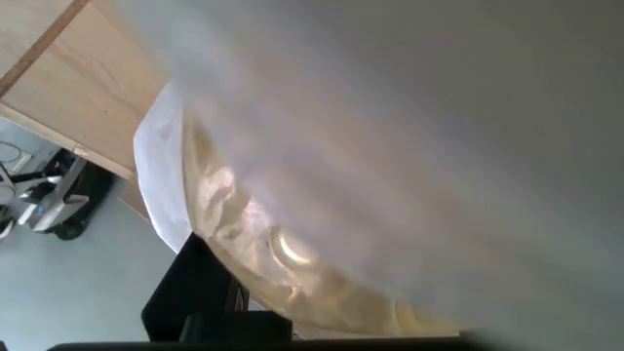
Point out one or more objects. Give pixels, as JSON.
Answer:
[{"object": "bottle", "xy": [292, 254]}]

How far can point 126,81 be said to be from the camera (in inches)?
25.60

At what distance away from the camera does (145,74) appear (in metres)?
0.670

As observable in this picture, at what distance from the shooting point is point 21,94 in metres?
0.547

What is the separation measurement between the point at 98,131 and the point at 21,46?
17.8 cm

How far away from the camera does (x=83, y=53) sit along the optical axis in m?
0.587

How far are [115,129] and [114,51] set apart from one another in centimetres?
15.6

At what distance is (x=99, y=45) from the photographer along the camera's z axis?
60.0 centimetres

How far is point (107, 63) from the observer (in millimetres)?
618

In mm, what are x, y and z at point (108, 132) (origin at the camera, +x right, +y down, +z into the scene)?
(-418, -91, 660)

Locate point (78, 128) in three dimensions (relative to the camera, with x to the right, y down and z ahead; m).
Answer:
(-0.452, -0.093, 0.620)

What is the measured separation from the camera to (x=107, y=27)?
599 millimetres

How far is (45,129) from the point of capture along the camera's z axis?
583 millimetres
